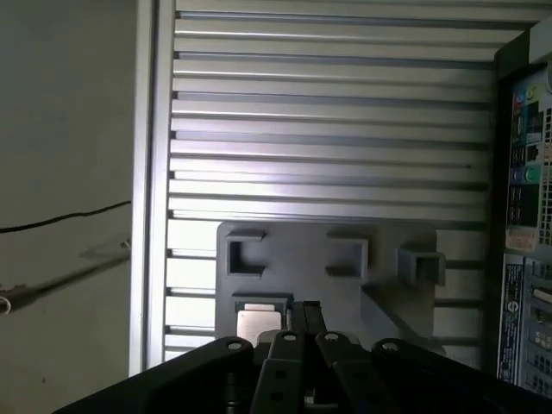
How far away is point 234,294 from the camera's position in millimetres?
336

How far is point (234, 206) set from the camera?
13.54 inches

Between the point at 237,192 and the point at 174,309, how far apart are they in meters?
0.136

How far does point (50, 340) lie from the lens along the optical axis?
1.215 meters

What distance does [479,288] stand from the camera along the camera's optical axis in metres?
0.340

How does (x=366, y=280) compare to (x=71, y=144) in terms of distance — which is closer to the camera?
(x=366, y=280)

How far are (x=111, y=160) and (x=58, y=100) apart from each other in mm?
287

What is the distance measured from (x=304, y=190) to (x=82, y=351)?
4.107ft

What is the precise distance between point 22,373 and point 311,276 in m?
1.411

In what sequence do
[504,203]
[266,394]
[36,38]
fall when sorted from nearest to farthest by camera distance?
[266,394] → [504,203] → [36,38]

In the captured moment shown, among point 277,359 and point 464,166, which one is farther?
point 464,166

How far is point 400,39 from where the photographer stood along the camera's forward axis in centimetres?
33.3

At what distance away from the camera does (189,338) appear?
35.0cm

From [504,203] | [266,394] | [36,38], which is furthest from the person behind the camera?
[36,38]

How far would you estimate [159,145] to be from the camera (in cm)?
34.2

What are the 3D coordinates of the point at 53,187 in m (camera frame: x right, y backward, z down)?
(-0.788, -1.194, -0.083)

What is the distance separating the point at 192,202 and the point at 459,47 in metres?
0.305

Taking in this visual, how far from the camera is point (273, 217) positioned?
1.132ft

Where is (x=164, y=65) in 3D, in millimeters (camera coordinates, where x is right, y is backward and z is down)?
(-113, -340, -146)

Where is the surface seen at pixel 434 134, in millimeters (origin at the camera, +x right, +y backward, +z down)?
(156, -336, -76)

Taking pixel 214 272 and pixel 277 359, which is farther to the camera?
pixel 214 272

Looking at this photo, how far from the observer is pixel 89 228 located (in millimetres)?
1192

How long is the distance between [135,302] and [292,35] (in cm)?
31.2
